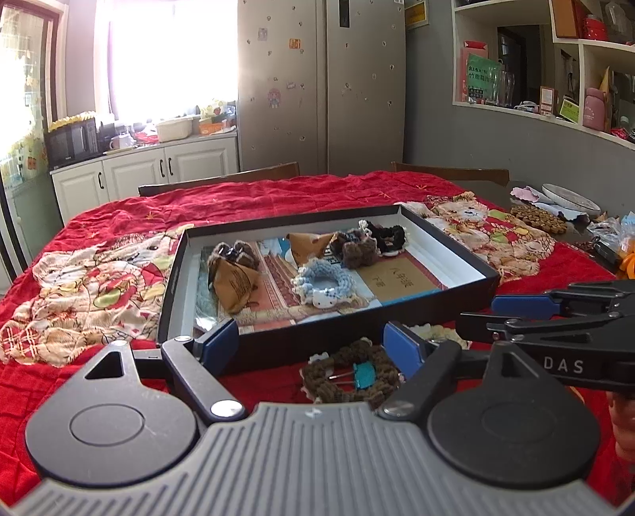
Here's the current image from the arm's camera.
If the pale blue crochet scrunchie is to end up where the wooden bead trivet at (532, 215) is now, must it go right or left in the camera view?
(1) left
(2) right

(2)

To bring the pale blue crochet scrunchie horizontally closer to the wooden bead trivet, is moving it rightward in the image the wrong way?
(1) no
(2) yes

(1)

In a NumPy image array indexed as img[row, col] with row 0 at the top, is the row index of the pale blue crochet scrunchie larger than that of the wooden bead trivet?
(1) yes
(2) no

(1)

